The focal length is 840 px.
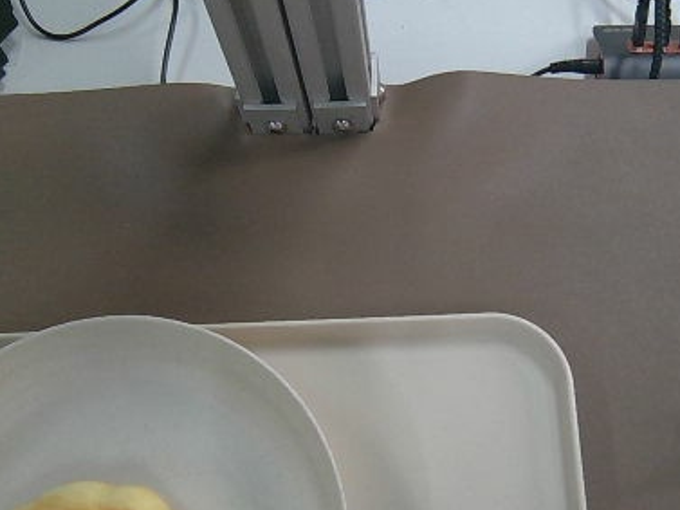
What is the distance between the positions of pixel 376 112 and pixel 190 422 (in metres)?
0.17

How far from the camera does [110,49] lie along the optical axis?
607 mm

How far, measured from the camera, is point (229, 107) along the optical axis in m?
0.45

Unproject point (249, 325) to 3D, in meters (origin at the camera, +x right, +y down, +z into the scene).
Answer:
(-0.041, 0.032, 0.386)

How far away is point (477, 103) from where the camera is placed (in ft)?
1.41

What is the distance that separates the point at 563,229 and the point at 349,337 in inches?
4.55

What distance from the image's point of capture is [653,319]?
37.3 cm

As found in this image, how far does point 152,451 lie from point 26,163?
170 millimetres

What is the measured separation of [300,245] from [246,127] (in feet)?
0.24

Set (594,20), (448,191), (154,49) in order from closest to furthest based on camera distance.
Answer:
(448,191)
(594,20)
(154,49)

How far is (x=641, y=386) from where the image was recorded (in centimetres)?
36.0

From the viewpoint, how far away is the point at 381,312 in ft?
1.28

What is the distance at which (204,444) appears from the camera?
0.37 m

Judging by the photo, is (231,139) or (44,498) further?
(231,139)

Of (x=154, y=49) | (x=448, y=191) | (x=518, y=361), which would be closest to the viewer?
(x=518, y=361)

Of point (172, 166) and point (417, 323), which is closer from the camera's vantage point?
point (417, 323)

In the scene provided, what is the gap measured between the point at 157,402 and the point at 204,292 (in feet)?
0.19

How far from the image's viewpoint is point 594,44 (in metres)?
0.54

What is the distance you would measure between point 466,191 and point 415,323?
0.07 metres

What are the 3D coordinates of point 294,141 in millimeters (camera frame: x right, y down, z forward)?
(-22, -57, 434)

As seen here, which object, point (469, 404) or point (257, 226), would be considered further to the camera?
point (257, 226)

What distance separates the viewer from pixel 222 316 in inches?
15.64

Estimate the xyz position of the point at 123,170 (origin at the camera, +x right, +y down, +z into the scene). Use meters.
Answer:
(-0.108, -0.042, 0.438)
